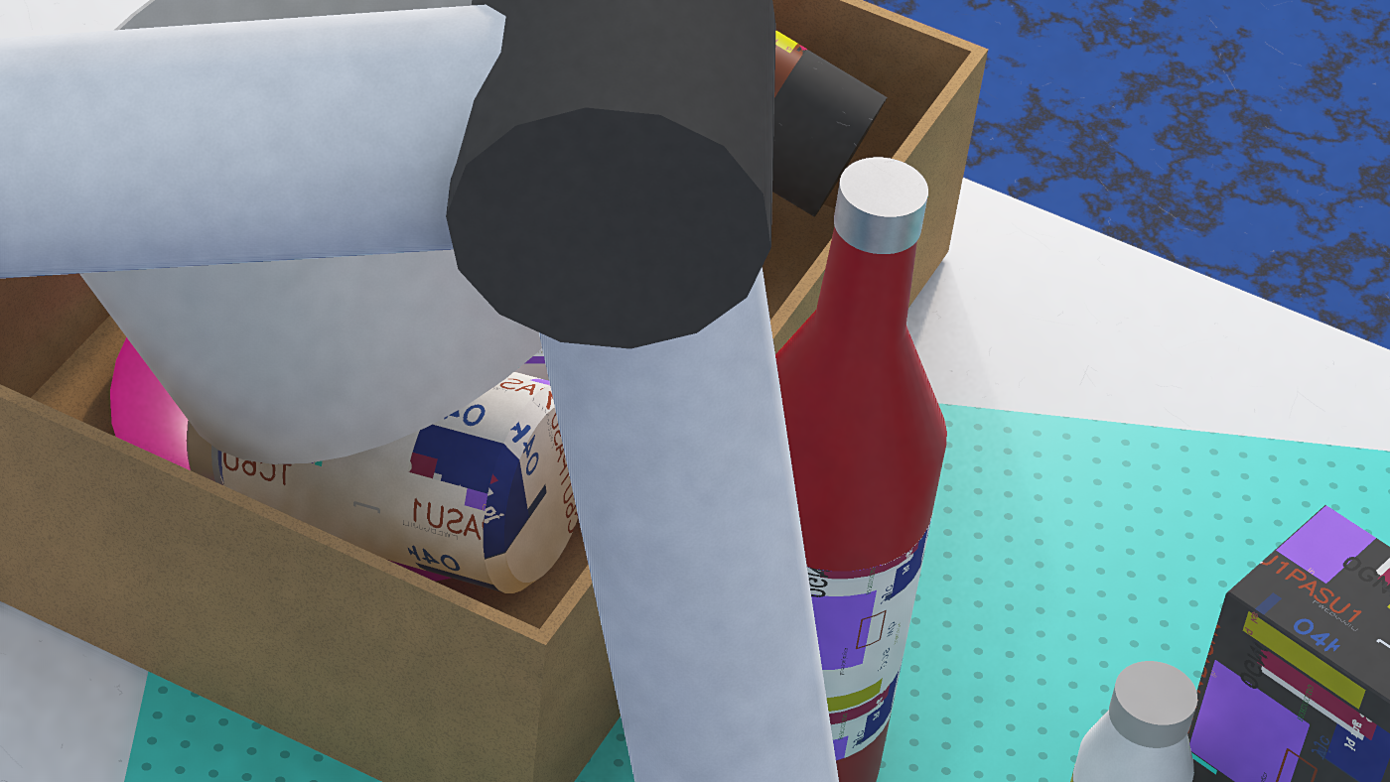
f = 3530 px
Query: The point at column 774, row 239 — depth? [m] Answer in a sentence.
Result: The distance between the camera and the point at column 774, row 239 comes out to 1.61 m.
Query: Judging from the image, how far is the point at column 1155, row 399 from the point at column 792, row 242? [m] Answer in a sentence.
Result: distance from the point at column 1155, row 399 to the point at column 792, row 242 is roughly 0.18 m
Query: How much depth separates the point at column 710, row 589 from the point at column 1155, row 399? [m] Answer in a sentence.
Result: Relative to the camera, the point at column 1155, row 399 is deeper than the point at column 710, row 589 by 0.58 m.
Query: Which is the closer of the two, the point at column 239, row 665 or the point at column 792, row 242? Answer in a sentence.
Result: Of the point at column 792, row 242 and the point at column 239, row 665, the one nearer the lens is the point at column 239, row 665.
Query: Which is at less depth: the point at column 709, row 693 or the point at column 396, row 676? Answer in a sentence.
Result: When the point at column 709, row 693 and the point at column 396, row 676 are compared by distance to the camera, the closer is the point at column 709, row 693.
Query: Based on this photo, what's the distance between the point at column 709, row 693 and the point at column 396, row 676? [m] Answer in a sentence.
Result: The point at column 709, row 693 and the point at column 396, row 676 are 0.33 m apart.
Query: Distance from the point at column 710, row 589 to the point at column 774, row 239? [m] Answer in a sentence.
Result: The vector from the point at column 774, row 239 to the point at column 710, row 589 has a length of 0.63 m.
